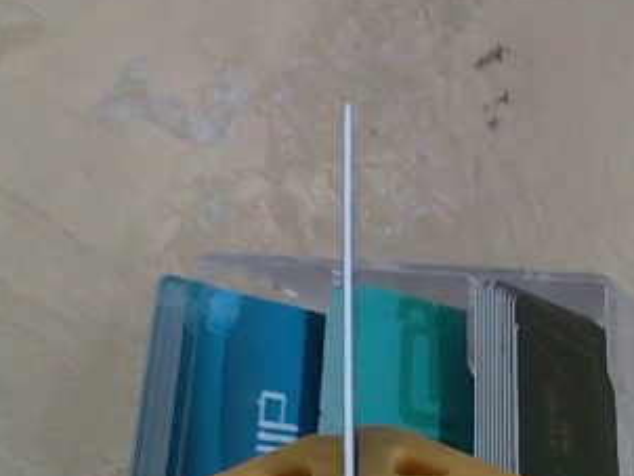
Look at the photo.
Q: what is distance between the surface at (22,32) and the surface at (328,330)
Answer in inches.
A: 7.9 in.
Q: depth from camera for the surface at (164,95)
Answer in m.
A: 0.299 m.
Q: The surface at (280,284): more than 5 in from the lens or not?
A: Yes.
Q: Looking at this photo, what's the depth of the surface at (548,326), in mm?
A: 202 mm.
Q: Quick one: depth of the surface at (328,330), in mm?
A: 203 mm.
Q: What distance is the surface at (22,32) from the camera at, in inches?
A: 12.7 in.
